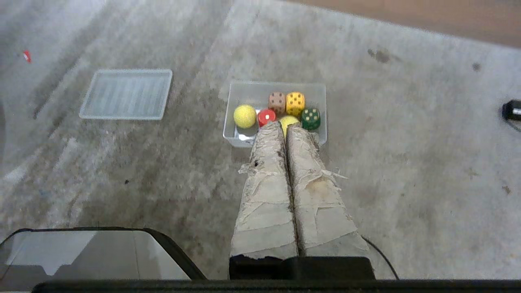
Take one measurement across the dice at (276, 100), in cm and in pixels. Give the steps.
True size: about 6.4 cm
Edge pixels: (276, 114), (277, 91)
Size in the image = sqrt((277 - 276)^2 + (114 - 91)^2) = 23 px
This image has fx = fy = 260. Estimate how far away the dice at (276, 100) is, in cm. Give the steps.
Depth = focal length * true size / size in the image = 260 * 6.4 / 23 = 72.3 cm
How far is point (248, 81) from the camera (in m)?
0.835
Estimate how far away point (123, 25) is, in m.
0.969
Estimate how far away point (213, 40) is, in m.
0.911
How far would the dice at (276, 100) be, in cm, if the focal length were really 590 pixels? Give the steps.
Depth = focal length * true size / size in the image = 590 * 6.4 / 23 = 164.2 cm
